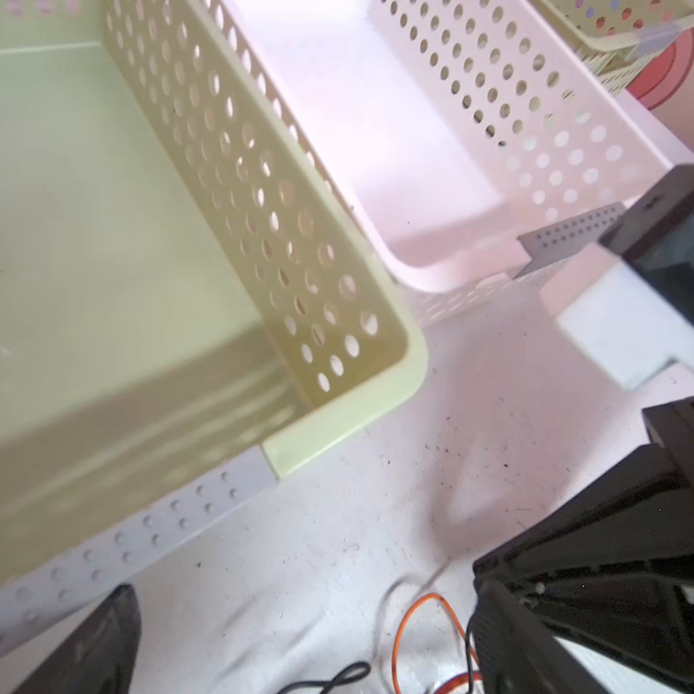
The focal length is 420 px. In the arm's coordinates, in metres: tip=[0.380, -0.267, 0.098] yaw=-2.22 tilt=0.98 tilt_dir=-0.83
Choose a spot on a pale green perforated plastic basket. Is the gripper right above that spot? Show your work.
Pale green perforated plastic basket: at (50, 286)
Where the gripper would land: (247, 615)
Gap right in the picture ≈ -0.100 m
Gap up in the picture ≈ 0.125 m
Picture right, in the arm's axes = (cos(yaw), sin(yaw)) = (cos(-2.22), sin(-2.22)) = (-0.605, -0.797)
Picture up, in the arm's axes = (-sin(yaw), cos(yaw)) = (0.797, -0.605)
Move = gap right · picture right + gap up · picture up = -0.100 · (-0.605, -0.797) + 0.125 · (0.797, -0.605) = (0.160, 0.004) m
New position = tip + move = (0.380, -0.267) + (0.160, 0.004) = (0.540, -0.263) m
Distance to move = √(0.160² + 0.004²) = 0.160 m
Lined up (within 0.02 m)? 0.160 ≥ 0.02, so no
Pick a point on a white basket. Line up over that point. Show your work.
White basket: at (469, 137)
Where the gripper would land: (247, 615)
Gap right in the picture ≈ 0.146 m
Gap up in the picture ≈ 0.297 m
Picture right, in the arm's axes = (cos(yaw), sin(yaw)) = (cos(-2.22), sin(-2.22)) = (-0.605, -0.797)
Picture up, in the arm's axes = (-sin(yaw), cos(yaw)) = (0.797, -0.605)
Move = gap right · picture right + gap up · picture up = 0.146 · (-0.605, -0.797) + 0.297 · (0.797, -0.605) = (0.148, -0.296) m
New position = tip + move = (0.380, -0.267) + (0.148, -0.296) = (0.528, -0.563) m
Distance to move = √(0.148² + (-0.296)²) = 0.331 m
Lined up to begin with (within 0.02 m)? 0.331 ≥ 0.02, so no
